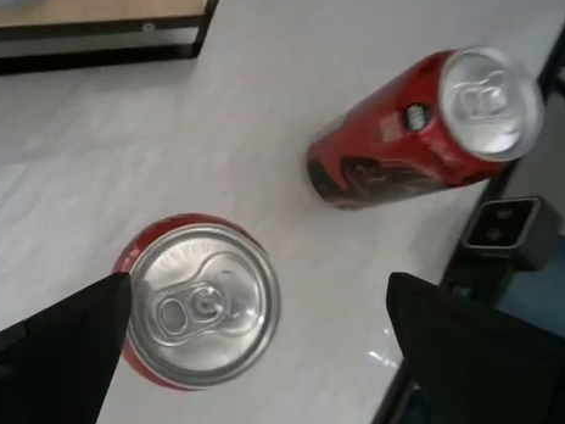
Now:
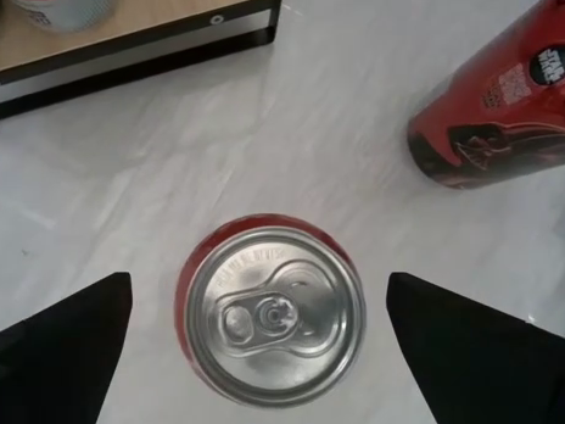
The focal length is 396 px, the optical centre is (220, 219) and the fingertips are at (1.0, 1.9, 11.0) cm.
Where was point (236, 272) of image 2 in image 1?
[169, 267]
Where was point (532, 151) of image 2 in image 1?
[400, 183]
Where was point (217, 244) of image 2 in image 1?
[151, 241]
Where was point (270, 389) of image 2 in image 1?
[202, 369]
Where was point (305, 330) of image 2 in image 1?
[232, 313]
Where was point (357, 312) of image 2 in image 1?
[274, 298]
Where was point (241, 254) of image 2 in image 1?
[173, 249]
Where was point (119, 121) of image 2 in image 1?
[34, 108]
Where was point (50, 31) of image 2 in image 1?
out of view
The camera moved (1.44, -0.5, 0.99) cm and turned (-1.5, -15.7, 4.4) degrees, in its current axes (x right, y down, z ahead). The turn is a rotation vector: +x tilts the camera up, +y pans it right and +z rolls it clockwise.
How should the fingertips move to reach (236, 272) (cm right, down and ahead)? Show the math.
In image 1: (169, 267)
Lens distortion: small
With the camera's turn undone = (169, 267) rotated by (1.5, 15.7, -4.4) degrees = (282, 256)
Shift in x = 282 - 236 = 46 px
Pixels from centre = 282 - 220 = 62 px
Depth = (focal length * move right - pixels from centre * move ahead) / shift = (396 * 1.44 - 62 * 0.99) / 46 = (570.24 - 61.38) / 46 = 508.86 / 46 = 11.1 cm
Right of the camera = (x - centre x) * depth / focal length = (236 - 220) * 11.1 / 396 = 0.4 cm
Down from the camera = (y - centre y) * depth / focal length = (272 - 219) * 11.1 / 396 = 1.5 cm
Offset = (right, down, depth) - fingertips = (0.4, 1.5, 11.1) - (1.0, 1.9, 11.0) = (-0.6, -0.4, 0.1) cm
Between the fingers? yes
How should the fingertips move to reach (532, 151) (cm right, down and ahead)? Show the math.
In image 1: (400, 183)
Lens distortion: small, but the shift is too small to rely on once the turn is undone
Estimated depth: about 16.1 cm
Right of the camera: about 12.9 cm
Down from the camera: about -2.8 cm
Offset = (right, down, depth) - fingertips = (12.9, -2.8, 16.1) - (1.0, 1.9, 11.0) = (11.9, -4.7, 5.1) cm
Between the fingers? no
